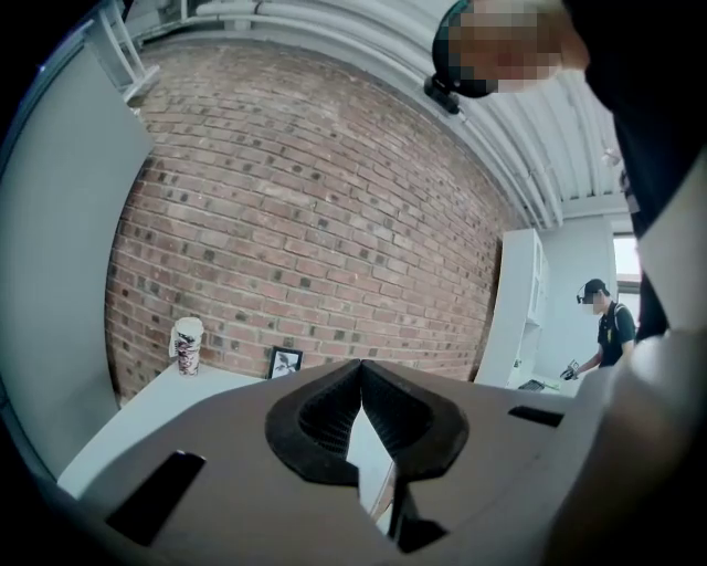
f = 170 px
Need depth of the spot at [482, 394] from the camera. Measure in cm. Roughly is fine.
It's about 6 cm away.
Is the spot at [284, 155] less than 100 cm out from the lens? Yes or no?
yes
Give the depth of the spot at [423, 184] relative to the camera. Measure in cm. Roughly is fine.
79 cm from the camera.
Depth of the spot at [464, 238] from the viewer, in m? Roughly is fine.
The camera is 0.94 m from the spot at [464, 238].
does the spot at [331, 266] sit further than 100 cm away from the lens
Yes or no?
no
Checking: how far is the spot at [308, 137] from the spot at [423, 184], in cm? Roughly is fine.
Around 61 cm, point to point.
